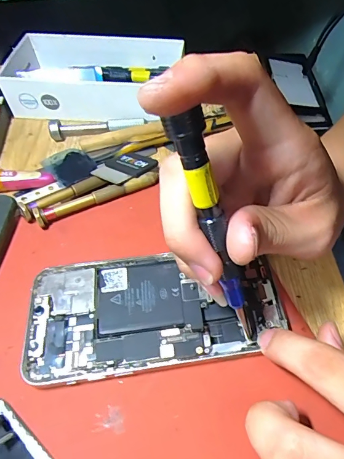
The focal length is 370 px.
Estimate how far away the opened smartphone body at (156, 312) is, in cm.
21.8
